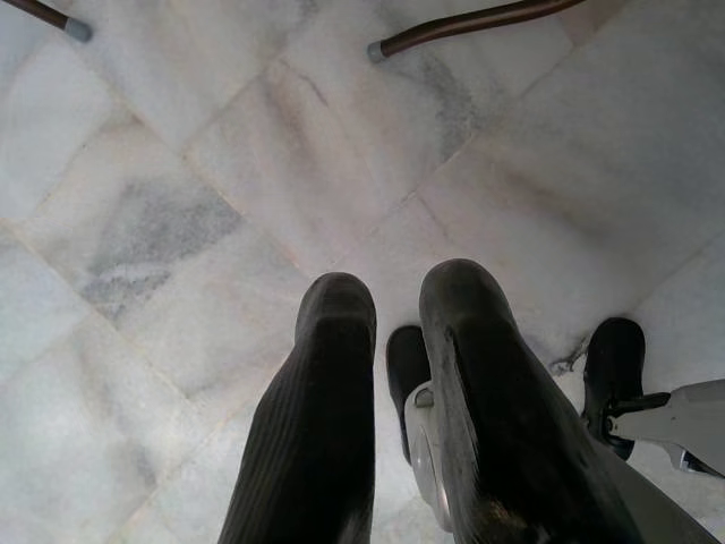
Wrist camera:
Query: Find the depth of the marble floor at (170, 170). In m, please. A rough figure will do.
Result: 0.67m
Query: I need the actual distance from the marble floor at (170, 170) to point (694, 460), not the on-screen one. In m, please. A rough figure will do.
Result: 0.70m
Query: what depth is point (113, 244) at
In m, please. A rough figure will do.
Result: 0.67m
